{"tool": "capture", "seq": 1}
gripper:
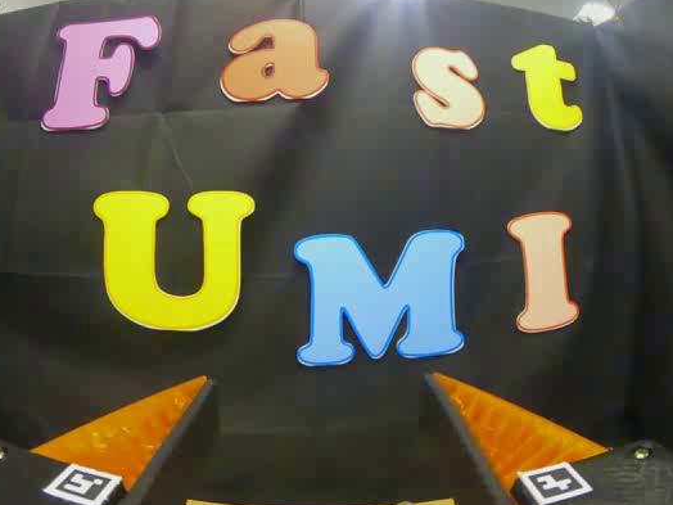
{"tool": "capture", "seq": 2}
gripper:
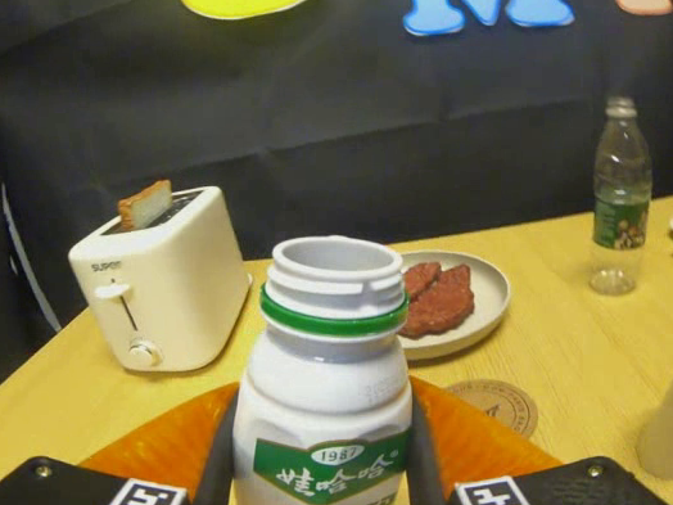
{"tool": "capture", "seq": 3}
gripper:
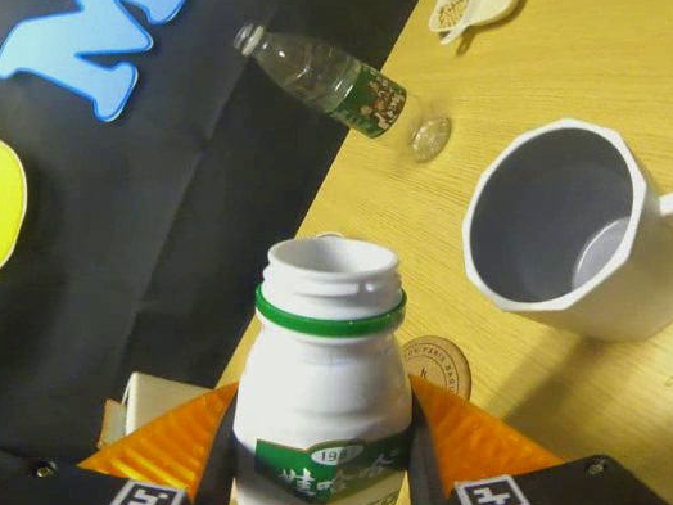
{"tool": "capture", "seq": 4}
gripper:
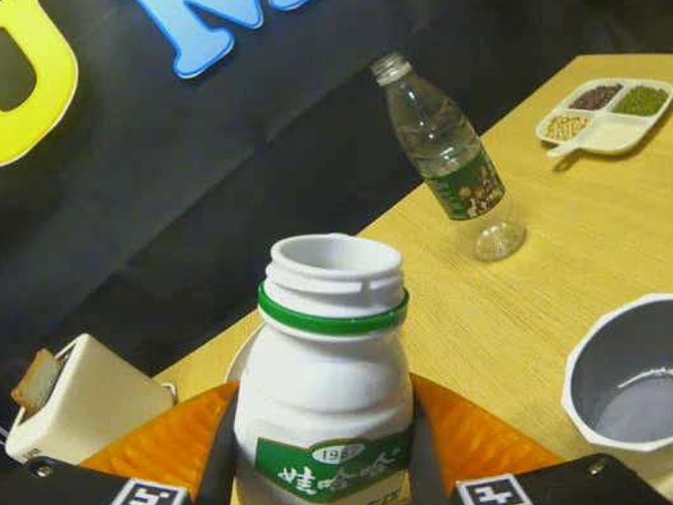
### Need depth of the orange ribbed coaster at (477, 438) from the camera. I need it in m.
0.101 metres

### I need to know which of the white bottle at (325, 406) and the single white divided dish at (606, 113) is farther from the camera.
the single white divided dish

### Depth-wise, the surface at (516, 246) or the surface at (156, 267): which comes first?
the surface at (516, 246)

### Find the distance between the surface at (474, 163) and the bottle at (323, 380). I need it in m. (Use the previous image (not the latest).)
0.315 metres

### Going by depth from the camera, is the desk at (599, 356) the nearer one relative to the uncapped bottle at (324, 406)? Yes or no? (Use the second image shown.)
no

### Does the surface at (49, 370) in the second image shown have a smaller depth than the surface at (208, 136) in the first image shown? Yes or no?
yes

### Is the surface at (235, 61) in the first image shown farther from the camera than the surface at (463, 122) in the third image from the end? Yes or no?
yes

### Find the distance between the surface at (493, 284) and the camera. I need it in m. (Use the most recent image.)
0.369 metres

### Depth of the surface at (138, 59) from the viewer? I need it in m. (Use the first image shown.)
0.749 metres

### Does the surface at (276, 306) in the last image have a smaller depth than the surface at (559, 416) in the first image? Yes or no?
yes

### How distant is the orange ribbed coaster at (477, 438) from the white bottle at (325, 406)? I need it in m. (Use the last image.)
0.043 metres

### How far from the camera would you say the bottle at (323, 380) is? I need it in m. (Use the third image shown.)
0.101 metres

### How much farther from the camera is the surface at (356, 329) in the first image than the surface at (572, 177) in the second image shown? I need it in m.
0.127 metres

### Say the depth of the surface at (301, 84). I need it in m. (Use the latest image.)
0.567 metres

